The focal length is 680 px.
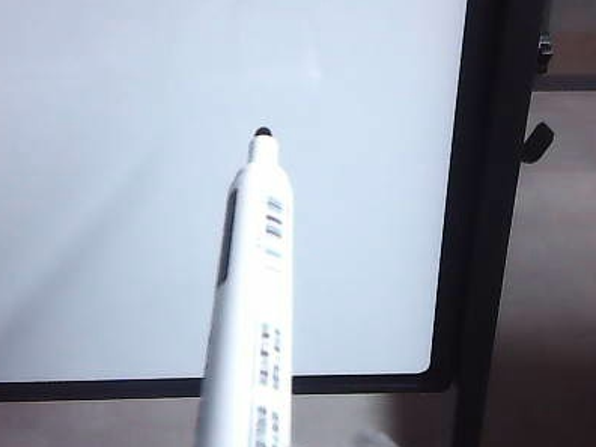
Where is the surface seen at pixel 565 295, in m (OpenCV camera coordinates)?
(0.653, 0.176, 1.676)

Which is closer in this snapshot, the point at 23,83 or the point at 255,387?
the point at 255,387

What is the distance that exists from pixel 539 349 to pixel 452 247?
1202 mm

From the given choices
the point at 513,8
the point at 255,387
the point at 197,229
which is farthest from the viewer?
the point at 197,229

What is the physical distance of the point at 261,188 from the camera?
0.142 metres

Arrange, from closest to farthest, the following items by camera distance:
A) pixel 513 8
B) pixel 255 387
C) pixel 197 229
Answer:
pixel 255 387 → pixel 513 8 → pixel 197 229

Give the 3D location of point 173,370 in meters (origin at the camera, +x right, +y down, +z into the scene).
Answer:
(-0.084, 0.099, 0.465)

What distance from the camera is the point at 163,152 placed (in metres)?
0.395

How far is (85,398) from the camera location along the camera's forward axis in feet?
1.548

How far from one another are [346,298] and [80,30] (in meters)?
0.225

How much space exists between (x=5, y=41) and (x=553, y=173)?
6.986 feet

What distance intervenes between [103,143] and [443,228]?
209mm

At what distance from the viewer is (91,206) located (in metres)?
0.409

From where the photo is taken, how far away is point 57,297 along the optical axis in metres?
0.436

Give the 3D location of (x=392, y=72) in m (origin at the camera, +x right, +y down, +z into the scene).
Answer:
(0.052, -0.084, 0.377)

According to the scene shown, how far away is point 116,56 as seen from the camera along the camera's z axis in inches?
14.52

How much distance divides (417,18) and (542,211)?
5.903ft

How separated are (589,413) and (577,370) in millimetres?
118

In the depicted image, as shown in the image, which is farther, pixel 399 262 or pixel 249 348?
pixel 399 262

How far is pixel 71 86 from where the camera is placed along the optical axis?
1.232ft

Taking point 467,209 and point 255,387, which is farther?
point 467,209

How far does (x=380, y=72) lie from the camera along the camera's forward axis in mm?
377

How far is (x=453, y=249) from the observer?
1.400ft
